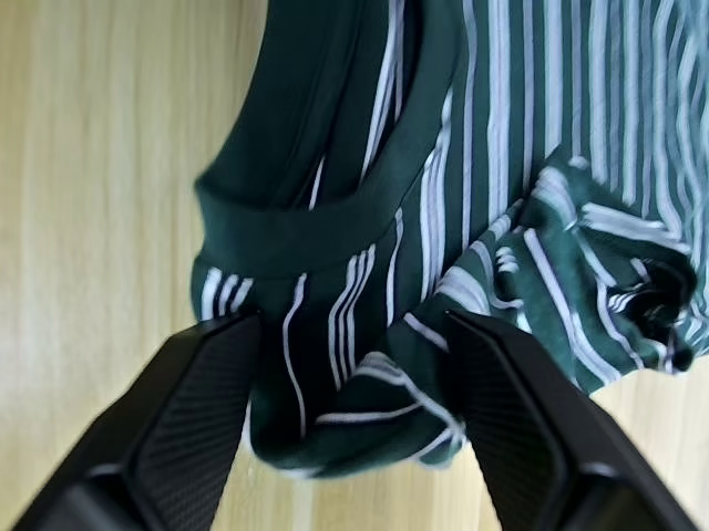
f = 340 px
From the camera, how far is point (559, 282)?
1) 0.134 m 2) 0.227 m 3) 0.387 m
1) 0.134 m
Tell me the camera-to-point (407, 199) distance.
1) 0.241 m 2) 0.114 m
2) 0.114 m
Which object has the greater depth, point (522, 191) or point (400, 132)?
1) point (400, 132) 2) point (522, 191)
2) point (522, 191)
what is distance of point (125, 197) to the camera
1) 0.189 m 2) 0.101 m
2) 0.101 m
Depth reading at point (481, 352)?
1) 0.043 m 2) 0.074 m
2) 0.074 m
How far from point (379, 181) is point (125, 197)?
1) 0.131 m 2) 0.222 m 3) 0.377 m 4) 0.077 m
4) 0.077 m
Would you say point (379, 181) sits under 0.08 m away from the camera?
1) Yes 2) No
2) No
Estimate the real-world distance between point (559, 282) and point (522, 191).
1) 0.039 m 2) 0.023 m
1) 0.039 m
